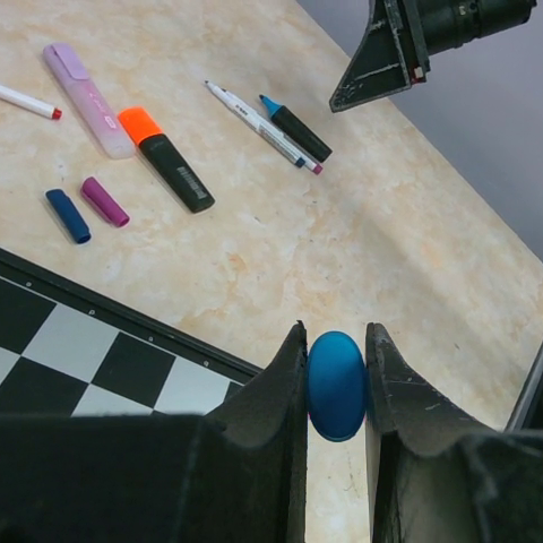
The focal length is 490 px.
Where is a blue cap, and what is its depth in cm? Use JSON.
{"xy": [337, 389], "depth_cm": 11.4}
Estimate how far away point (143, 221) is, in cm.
37.6
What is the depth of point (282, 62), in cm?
62.1
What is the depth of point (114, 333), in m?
0.278
